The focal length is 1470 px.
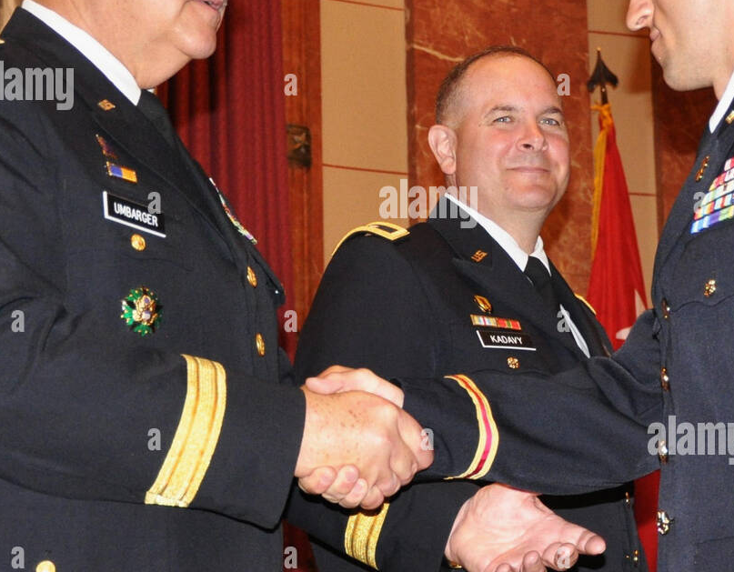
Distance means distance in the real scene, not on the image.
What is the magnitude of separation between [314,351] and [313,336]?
0.05m

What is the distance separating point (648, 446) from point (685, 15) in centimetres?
93

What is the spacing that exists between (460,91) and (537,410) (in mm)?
1414

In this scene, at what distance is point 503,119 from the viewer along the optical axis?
4.19 metres

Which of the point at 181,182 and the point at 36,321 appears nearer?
the point at 36,321

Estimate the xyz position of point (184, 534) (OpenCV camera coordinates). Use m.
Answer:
(-0.31, 0.43, 2.55)

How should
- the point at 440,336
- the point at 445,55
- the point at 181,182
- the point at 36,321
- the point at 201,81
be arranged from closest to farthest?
the point at 36,321, the point at 181,182, the point at 440,336, the point at 201,81, the point at 445,55

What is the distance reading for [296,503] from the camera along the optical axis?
11.0 feet

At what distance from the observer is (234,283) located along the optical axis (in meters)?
2.83

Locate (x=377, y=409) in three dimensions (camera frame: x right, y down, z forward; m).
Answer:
(0.02, 0.25, 2.94)

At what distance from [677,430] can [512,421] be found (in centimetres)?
66

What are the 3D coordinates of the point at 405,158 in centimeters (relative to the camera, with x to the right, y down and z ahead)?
(18, -59, 677)

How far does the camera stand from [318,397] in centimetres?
282

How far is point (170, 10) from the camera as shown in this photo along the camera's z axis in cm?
296

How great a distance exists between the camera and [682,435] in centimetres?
248

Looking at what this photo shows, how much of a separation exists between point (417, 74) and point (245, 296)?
4063mm

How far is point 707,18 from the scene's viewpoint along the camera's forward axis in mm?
2823

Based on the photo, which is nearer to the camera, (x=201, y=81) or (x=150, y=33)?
(x=150, y=33)

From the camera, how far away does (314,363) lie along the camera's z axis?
342cm

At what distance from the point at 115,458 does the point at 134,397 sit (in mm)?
103

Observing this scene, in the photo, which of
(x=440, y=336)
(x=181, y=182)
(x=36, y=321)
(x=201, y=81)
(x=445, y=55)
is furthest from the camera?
(x=445, y=55)

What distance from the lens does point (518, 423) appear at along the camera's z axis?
3.13 metres

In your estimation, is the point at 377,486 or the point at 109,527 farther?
the point at 377,486
